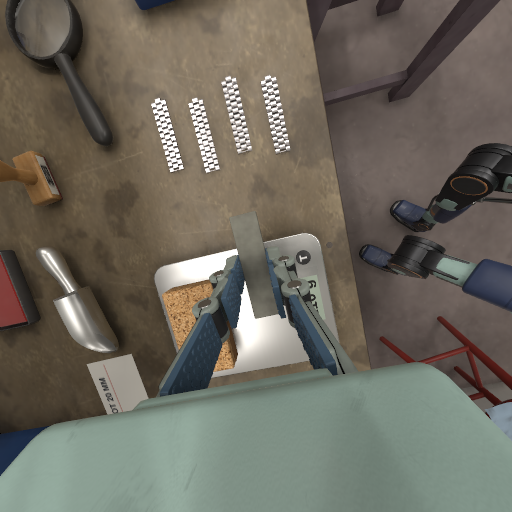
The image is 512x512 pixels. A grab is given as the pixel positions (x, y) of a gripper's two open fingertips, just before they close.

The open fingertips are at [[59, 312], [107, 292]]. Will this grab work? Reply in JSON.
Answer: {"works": true}

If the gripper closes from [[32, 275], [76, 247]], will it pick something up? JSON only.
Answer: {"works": false, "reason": "off_balance"}

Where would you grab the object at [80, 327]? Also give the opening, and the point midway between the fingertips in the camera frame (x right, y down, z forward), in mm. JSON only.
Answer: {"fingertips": [[59, 316], [110, 292]], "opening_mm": 90, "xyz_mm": [-244, 70, 276]}

